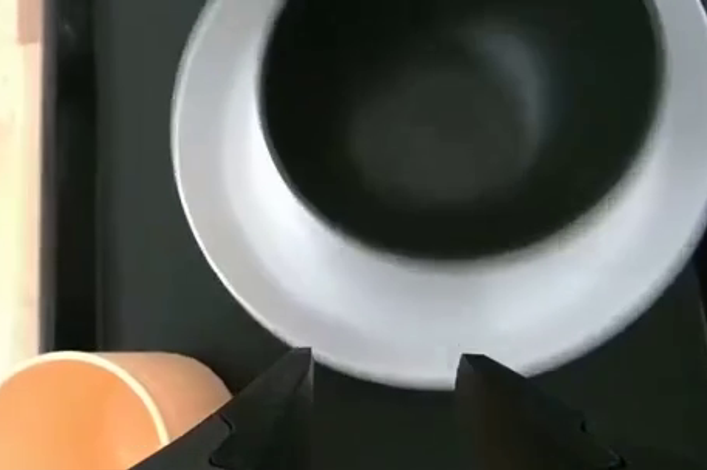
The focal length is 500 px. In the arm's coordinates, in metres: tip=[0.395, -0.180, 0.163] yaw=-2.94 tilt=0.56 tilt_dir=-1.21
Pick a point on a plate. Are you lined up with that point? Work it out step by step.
Plate: at (303, 309)
Spot straight below the gripper: (390, 380)
Offset right in the picture ≈ -0.046 m
Offset up in the picture ≈ 0.039 m
Picture right, in the arm's axes = (cos(yaw), sin(yaw)) = (cos(-2.94), sin(-2.94)) = (-0.980, -0.200)
Picture up, in the arm's axes = (-sin(yaw), cos(yaw)) = (0.200, -0.980)
Move = offset right × picture right + offset up × picture up = -0.046 × (-0.980, -0.200) + 0.039 × (0.200, -0.980) = (0.053, -0.029) m
Goal = tip + move = (0.395, -0.180) + (0.053, -0.029) = (0.448, -0.209) m
Length of the move = √(0.053² + (-0.029)²) = 0.060 m
Lined up (within 0.02 m)? 0.060 ≥ 0.02, so no
